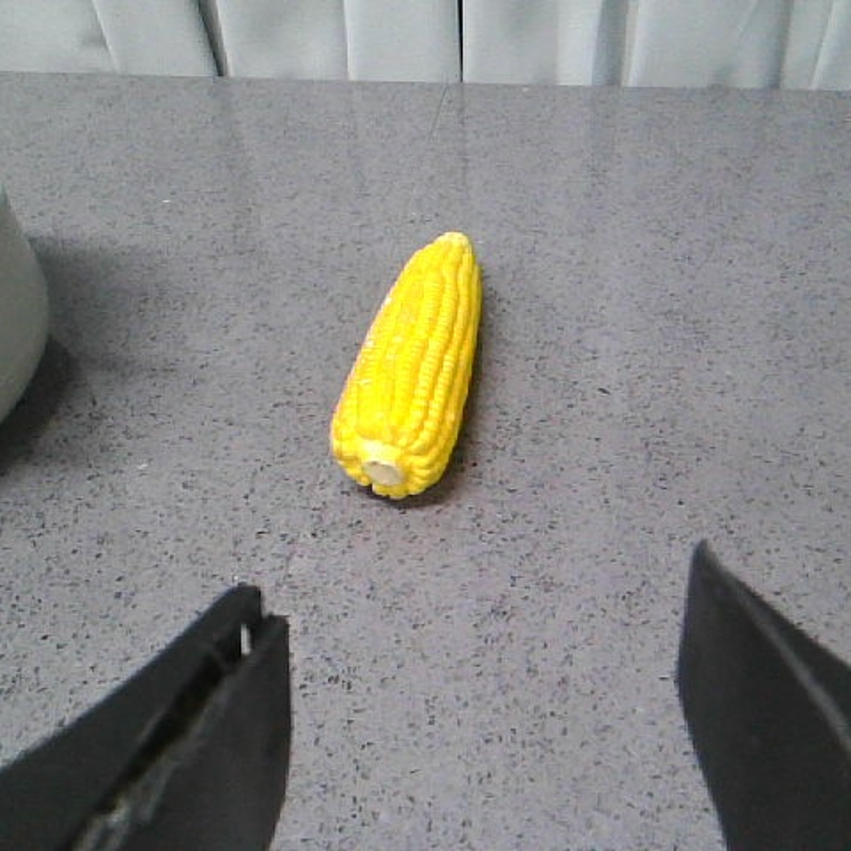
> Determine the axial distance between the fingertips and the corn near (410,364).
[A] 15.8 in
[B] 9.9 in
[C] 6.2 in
B
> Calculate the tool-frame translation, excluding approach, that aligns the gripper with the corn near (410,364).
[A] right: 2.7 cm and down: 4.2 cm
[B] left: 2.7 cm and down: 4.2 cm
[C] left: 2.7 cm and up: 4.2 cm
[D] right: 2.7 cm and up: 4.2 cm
B
